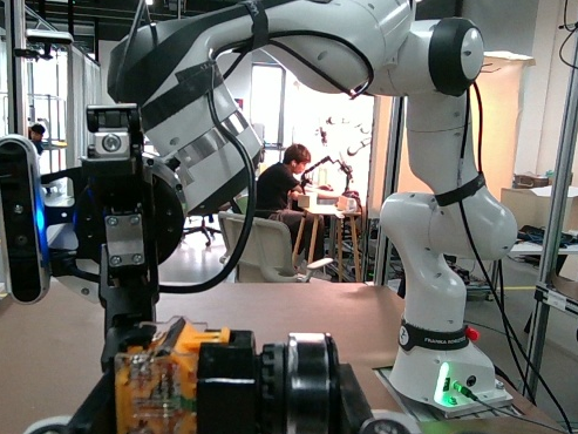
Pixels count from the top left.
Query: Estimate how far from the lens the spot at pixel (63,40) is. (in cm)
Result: 122.1
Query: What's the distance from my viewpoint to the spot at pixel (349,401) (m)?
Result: 0.130
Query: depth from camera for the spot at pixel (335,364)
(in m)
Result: 0.143
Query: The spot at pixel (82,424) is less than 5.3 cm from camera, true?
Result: No
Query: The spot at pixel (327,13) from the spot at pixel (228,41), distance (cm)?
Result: 14.7
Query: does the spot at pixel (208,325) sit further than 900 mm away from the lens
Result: Yes
